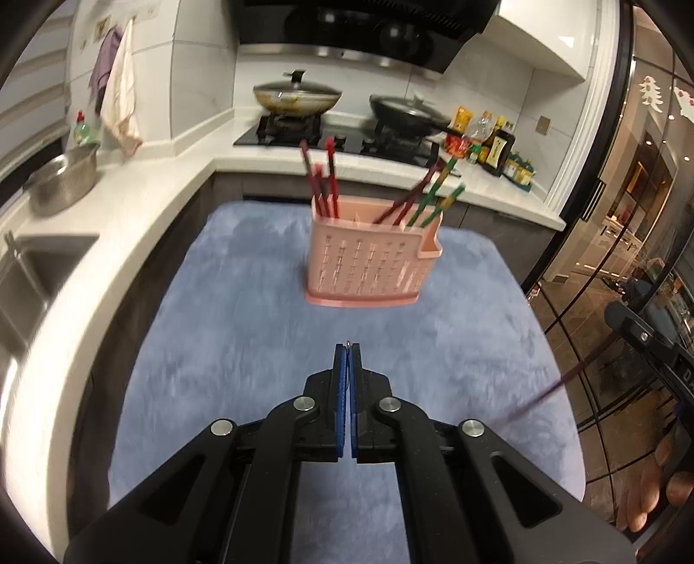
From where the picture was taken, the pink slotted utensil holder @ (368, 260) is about 13.7 inches away.
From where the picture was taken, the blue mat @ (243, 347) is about 12.7 inches away.
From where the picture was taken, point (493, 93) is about 37.5 inches away.
